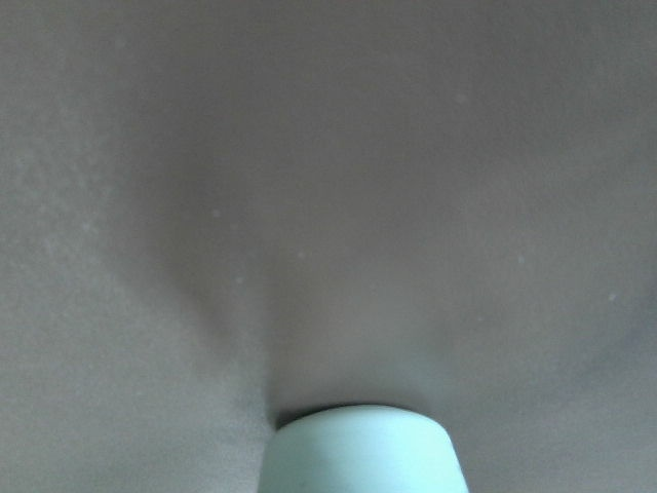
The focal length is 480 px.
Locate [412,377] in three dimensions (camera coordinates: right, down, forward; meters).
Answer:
(0.022, 0.034, 0.127)

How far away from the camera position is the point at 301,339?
10.9 centimetres

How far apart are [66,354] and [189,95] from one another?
0.252 ft

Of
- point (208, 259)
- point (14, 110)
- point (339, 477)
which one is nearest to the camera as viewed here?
point (14, 110)

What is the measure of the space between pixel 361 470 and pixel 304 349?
0.113ft

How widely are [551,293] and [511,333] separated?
1.6 cm

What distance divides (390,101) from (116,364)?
0.295 feet

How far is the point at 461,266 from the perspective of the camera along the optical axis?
9.2 centimetres

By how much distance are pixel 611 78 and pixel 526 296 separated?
0.164 feet

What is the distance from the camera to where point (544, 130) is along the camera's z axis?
69 millimetres

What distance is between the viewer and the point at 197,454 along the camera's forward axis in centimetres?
16.4

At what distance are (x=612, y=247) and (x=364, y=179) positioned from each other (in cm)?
5.2

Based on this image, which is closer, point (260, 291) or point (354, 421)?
point (260, 291)

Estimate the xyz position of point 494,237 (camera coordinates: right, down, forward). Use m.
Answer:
(0.030, -0.002, 0.086)

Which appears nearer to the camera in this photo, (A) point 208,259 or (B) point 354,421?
(A) point 208,259

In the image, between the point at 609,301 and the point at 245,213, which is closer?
the point at 245,213

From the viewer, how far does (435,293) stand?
0.098 metres

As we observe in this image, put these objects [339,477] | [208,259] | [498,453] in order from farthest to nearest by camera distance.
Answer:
1. [498,453]
2. [339,477]
3. [208,259]

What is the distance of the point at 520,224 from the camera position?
0.274 ft

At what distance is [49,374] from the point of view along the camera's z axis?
0.378ft

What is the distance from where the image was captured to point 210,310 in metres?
0.099

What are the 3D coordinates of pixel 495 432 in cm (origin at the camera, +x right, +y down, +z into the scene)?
(5.7, 6.3, 16.4)

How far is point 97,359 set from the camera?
11.1 centimetres
